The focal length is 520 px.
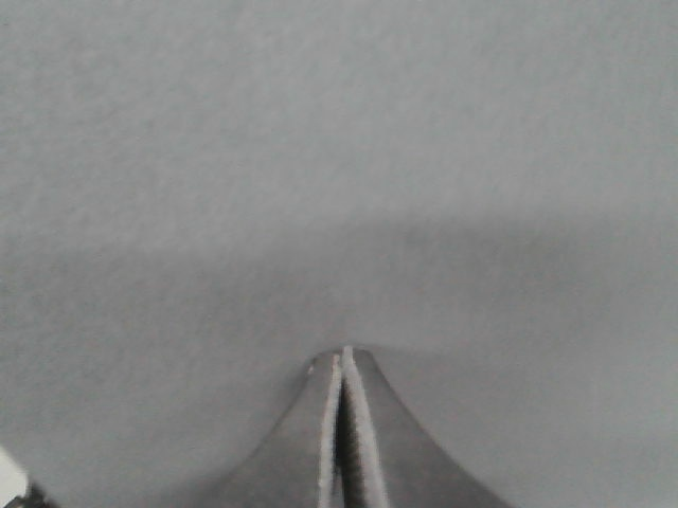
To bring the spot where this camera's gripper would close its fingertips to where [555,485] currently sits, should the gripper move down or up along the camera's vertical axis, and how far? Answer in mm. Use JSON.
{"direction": "down", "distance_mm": 32}

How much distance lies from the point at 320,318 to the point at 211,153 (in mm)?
41

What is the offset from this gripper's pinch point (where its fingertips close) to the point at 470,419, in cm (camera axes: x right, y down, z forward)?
(3.1, 1.2, 1.0)

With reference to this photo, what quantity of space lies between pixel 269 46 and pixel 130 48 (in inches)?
0.92

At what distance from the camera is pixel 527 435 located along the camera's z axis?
131 millimetres

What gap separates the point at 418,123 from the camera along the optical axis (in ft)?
0.337

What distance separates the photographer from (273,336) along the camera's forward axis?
11.1 cm

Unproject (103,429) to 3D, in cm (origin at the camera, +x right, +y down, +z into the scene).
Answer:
(-5.0, 3.9, 11.0)

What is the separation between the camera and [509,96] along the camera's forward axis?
4.13 inches

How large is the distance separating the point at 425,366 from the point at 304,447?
0.051 meters

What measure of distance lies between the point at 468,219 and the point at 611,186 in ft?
0.110

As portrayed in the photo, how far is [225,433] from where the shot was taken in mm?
115

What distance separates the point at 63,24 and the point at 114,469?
0.089 metres

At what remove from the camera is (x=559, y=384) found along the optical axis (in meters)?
0.128

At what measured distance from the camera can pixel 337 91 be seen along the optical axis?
97 millimetres

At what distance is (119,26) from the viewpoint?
0.087 meters

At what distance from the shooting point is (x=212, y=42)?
0.297 feet

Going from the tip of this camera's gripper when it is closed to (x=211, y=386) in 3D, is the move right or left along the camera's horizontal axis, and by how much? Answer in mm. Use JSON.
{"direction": "left", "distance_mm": 29}

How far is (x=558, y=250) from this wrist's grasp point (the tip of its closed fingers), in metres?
0.057

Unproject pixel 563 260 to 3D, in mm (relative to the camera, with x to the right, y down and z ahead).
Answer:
(50, 4, 119)

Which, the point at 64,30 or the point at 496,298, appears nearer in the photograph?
the point at 64,30

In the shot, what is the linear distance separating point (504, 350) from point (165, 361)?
7.6 cm

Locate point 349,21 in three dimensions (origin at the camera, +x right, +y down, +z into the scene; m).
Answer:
(0.001, -0.040, 0.094)

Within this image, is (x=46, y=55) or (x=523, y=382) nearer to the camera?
(x=46, y=55)
